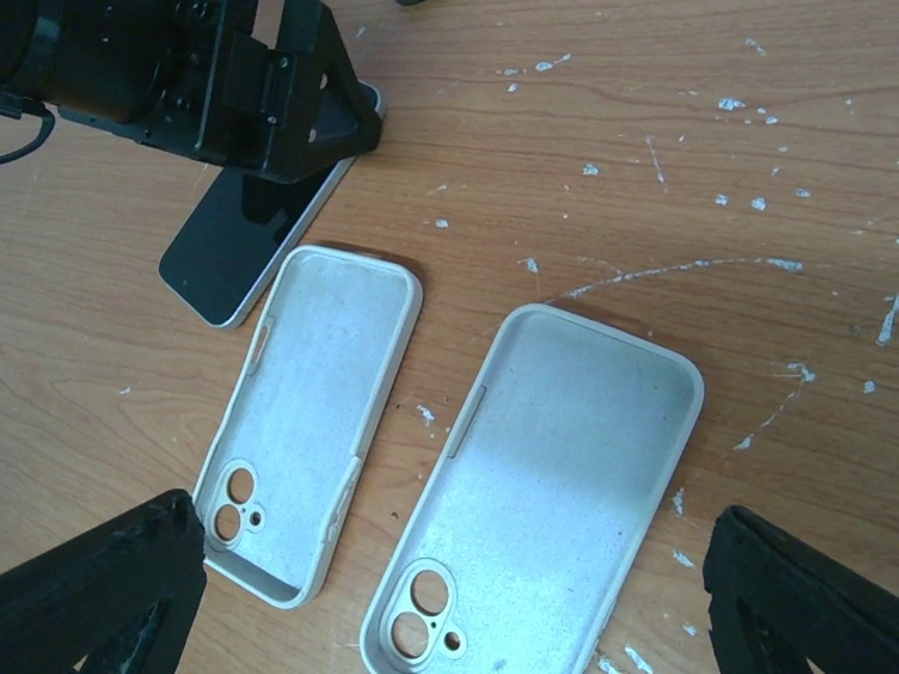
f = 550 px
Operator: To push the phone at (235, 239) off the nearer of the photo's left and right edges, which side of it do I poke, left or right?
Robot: Right.
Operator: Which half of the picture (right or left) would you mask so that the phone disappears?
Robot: Left.
